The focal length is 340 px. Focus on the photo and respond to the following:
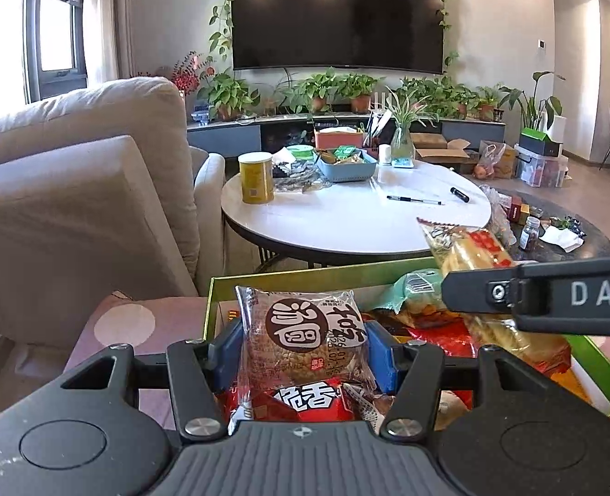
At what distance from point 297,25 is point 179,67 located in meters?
0.863

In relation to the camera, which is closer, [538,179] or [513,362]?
[513,362]

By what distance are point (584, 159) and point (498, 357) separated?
15.489 feet

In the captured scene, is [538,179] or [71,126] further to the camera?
[538,179]

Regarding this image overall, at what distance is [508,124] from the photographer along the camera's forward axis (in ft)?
8.253

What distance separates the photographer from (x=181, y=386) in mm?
77

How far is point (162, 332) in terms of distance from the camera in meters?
0.318

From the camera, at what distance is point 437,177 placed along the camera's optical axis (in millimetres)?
1047

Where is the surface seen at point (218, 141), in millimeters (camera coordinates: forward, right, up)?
(2170, -577, 711)

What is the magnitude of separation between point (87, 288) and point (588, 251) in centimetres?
123.1

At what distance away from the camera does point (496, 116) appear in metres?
2.463

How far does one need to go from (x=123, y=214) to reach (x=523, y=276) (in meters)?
0.387

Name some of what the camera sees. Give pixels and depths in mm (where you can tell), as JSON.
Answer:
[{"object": "green box", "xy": [302, 273], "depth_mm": 291}, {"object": "beige sofa", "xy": [64, 178], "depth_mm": 307}, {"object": "yellow packet", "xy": [472, 251], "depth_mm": 149}, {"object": "clear-wrapped brown round cake packet", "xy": [302, 338]}, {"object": "round white table", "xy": [348, 224], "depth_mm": 760}, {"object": "blue snack basket", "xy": [346, 169], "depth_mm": 981}]

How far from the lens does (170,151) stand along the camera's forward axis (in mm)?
456

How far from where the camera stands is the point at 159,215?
17.41 inches

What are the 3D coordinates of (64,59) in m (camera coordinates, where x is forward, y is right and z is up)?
(1.464, -1.459, 1.144)

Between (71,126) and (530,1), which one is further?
(530,1)

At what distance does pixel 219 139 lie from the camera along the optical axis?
2167mm
